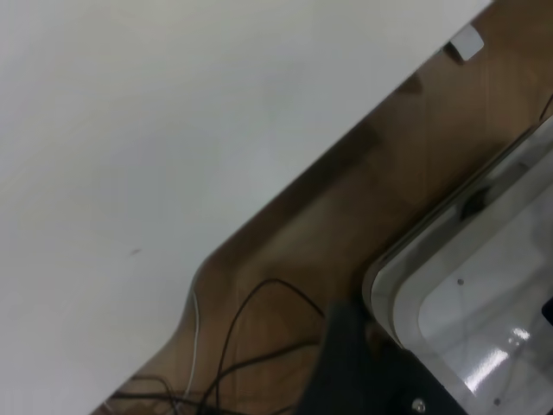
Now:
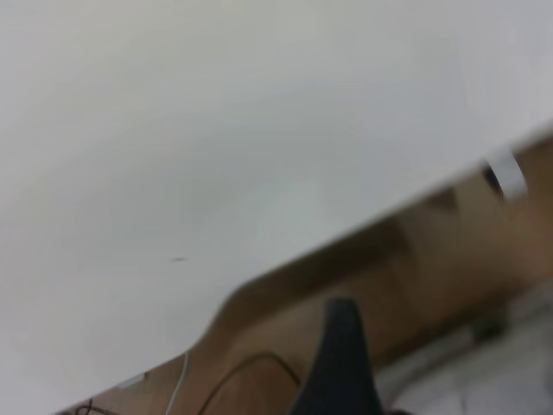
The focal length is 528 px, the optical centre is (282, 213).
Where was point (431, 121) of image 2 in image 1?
[341, 46]
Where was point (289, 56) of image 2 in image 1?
[173, 13]
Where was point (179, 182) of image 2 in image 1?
[95, 185]
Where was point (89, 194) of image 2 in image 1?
[3, 225]
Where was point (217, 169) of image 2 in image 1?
[131, 160]
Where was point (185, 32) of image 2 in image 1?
[51, 16]
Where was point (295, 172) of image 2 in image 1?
[215, 140]
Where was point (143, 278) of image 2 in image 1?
[89, 295]
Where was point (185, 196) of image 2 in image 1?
[106, 198]
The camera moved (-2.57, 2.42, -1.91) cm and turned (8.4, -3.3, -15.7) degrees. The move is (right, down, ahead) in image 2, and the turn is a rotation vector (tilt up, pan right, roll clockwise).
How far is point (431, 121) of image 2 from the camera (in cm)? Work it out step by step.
In image 1: (341, 46)
Lens distortion: small
With the camera's turn undone = (341, 46) rotated by (-8.4, 3.3, 15.7) degrees = (401, 151)
Parallax in x = 401 - 431 = -30 px
Pixels from centre = 401 - 282 = 119 px
Depth = (focal length · move right - pixels from centre · move ahead) / parallax = (528 · (-2.57) - 119 · (-1.91)) / (-30) = (-1356.96 - (-227.29)) / (-30) = -1129.67 / (-30) = 37.7 cm
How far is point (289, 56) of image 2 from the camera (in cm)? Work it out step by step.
In image 1: (173, 13)
Lens distortion: small
With the camera's turn undone = (173, 13) rotated by (-8.4, 3.3, 15.7) degrees = (253, 81)
Parallax in x = 253 - 289 = -36 px
Pixels from centre = 253 - 282 = -29 px
Depth = (focal length · move right - pixels from centre · move ahead) / parallax = (528 · (-2.57) - (-29) · (-1.91)) / (-36) = (-1356.96 - 55.39) / (-36) = -1412.35 / (-36) = 39.2 cm
